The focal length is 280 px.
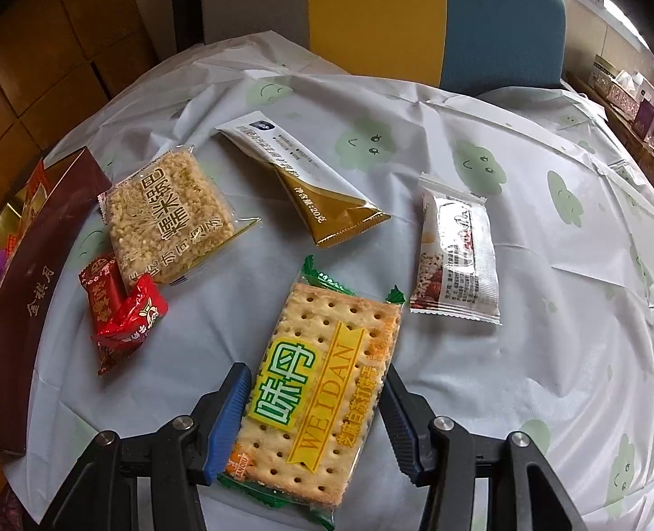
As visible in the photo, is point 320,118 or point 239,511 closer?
point 239,511

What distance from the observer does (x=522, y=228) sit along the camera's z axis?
155mm

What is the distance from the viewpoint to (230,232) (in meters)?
0.14

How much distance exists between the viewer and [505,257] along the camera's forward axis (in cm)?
14.4

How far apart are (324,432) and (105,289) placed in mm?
139

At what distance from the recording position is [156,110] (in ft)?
0.94

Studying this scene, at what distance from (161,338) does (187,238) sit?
0.178ft

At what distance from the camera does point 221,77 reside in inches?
14.02

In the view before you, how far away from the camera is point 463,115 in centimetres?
22.7

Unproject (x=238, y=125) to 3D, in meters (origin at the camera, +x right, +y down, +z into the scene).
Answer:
(-0.074, -0.124, 0.212)

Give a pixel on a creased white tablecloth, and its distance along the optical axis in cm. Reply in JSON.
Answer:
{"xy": [544, 342], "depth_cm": 11.6}

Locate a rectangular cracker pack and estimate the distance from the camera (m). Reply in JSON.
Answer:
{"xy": [318, 387], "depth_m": 0.097}

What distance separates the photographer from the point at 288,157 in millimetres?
176

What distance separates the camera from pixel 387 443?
0.10 metres

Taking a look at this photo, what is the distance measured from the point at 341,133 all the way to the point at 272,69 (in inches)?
12.64

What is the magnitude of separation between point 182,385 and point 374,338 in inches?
3.66

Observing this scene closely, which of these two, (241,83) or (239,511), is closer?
(239,511)

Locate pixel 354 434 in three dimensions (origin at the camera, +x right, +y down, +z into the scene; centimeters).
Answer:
(1.1, 6.0, 8.6)
